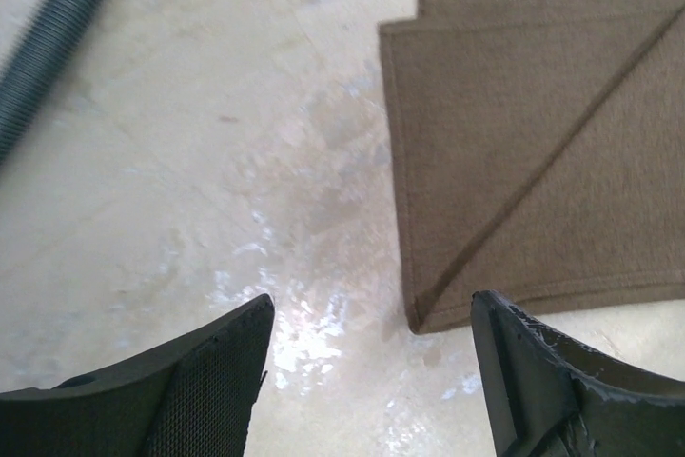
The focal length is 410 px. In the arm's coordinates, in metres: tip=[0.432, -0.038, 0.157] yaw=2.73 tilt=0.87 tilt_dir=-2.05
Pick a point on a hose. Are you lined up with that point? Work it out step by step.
Hose: at (30, 71)
Spot straight below the gripper: (371, 275)
Offset right in the picture: about -0.208 m
Offset up in the picture: about 0.126 m
Picture right, in the arm's axes = (cos(yaw), sin(yaw)) = (cos(2.73), sin(2.73)) = (-0.916, 0.400)
Picture up, in the arm's axes = (-sin(yaw), cos(yaw)) = (-0.400, -0.916)
Move = offset right * picture right + offset up * picture up = -0.208 * (-0.916, 0.400) + 0.126 * (-0.400, -0.916) = (0.140, -0.199) m
Goal = tip + move = (0.432, -0.038) + (0.140, -0.199) = (0.572, -0.237) m
Distance to move = sqrt(0.140^2 + (-0.199)^2) = 0.243 m
Lined up (within 0.02 m)? 0.243 >= 0.02, so no
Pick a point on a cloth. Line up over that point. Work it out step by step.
Cloth: at (555, 100)
Spot straight below the gripper: (371, 275)
Offset right in the picture: about 0.137 m
Offset up in the picture: about 0.131 m
Picture right, in the arm's axes = (cos(yaw), sin(yaw)) = (cos(2.73), sin(2.73)) = (-0.916, 0.400)
Picture up, in the arm's axes = (-sin(yaw), cos(yaw)) = (-0.400, -0.916)
Move = offset right * picture right + offset up * picture up = 0.137 * (-0.916, 0.400) + 0.131 * (-0.400, -0.916) = (-0.178, -0.065) m
Goal = tip + move = (0.432, -0.038) + (-0.178, -0.065) = (0.254, -0.103) m
Distance to move = sqrt((-0.178)^2 + (-0.065)^2) = 0.189 m
Lined up already (within 0.02 m)? 0.189 >= 0.02, so no
